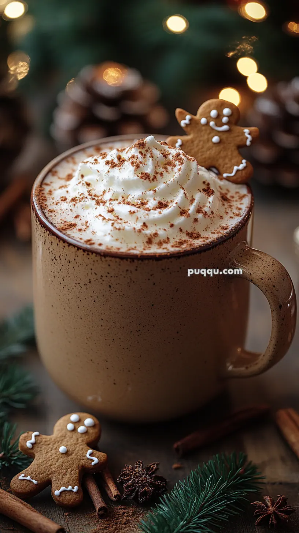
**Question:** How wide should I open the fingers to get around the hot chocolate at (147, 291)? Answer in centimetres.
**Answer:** ~9.1 cm

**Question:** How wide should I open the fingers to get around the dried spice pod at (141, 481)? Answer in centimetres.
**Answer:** ~2.0 cm

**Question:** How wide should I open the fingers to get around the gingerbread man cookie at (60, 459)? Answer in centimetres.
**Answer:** ~4.2 cm

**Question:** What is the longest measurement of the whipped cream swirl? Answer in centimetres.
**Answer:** ~8.0 cm

